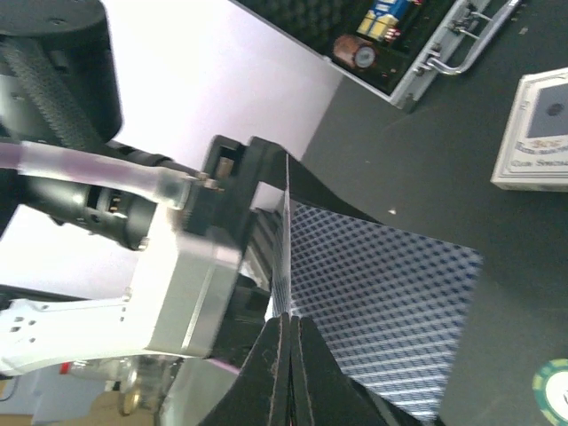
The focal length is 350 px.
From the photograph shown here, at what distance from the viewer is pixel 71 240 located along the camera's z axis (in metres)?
0.597

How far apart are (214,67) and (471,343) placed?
19.90 inches

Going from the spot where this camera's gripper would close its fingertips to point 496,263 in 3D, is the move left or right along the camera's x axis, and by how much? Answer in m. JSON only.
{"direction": "right", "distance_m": 0.166}

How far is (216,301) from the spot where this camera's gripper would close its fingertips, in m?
0.035

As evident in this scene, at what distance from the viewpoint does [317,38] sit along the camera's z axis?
20.94 inches

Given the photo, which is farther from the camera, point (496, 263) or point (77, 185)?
point (496, 263)

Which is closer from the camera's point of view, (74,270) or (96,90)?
(96,90)

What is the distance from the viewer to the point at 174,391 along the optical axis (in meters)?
0.775

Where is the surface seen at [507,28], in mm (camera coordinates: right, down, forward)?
(214, -175, 323)

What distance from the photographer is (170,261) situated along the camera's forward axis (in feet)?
0.371

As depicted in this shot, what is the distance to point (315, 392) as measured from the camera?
58 mm

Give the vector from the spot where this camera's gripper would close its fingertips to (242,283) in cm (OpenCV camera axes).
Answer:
(-2.3, 0.3, 8.8)

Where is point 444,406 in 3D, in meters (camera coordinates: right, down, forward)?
(0.128, 0.150, 0.269)

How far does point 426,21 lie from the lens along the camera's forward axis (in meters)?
0.413

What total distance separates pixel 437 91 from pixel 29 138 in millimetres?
373

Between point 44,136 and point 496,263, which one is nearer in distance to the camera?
point 44,136

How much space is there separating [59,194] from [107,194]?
2.9cm

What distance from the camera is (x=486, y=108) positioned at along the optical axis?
317mm

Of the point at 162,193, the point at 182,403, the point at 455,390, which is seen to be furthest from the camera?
the point at 182,403

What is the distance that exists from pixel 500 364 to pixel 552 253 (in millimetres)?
86

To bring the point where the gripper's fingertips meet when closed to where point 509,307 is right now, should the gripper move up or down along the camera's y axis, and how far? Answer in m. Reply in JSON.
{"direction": "down", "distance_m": 0.035}

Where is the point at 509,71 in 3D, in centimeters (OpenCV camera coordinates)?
(20.6, -12.8, 30.8)

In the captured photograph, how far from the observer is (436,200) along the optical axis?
33.5 cm

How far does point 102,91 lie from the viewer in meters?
0.162

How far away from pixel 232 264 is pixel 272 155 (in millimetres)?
77

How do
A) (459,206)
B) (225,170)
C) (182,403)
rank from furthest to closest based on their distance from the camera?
1. (182,403)
2. (459,206)
3. (225,170)

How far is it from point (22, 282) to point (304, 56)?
0.628m
